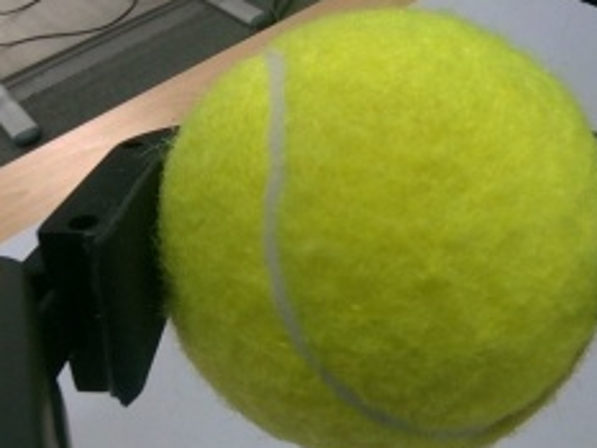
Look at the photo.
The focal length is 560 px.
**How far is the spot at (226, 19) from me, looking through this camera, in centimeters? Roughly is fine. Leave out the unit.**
186

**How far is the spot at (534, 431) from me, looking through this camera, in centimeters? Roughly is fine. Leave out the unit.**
27

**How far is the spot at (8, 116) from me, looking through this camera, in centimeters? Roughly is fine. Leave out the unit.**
152

